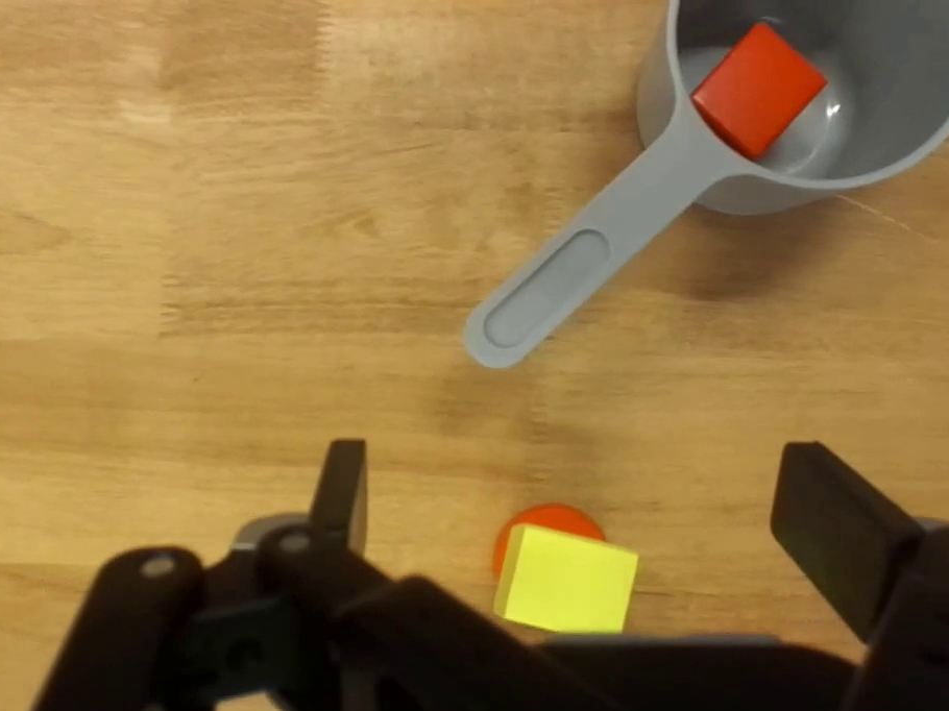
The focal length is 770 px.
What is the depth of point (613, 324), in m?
0.262
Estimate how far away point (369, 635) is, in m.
0.089
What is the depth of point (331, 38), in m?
0.266
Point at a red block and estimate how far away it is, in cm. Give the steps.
Location: (758, 93)
Edge pixels: (722, 60), (790, 123)
Span in the image = √((790 - 722)² + (123 - 60)²) = 93 px
Actual span ≈ 2.7 cm
Distance = focal length × actual span / span in the image = 770 × 2.7 / 93 = 22.4 cm
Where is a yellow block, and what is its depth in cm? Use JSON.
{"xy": [569, 578], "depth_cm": 22.0}
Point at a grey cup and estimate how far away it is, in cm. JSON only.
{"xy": [903, 93], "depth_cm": 23.0}
